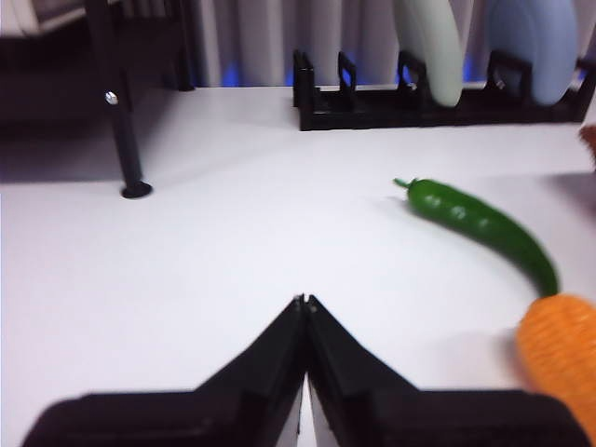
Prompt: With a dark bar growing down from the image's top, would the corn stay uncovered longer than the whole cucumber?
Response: yes

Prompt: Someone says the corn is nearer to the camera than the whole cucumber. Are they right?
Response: yes

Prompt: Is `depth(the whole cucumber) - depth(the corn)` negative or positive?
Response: positive

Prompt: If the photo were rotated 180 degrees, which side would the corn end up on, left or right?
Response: left

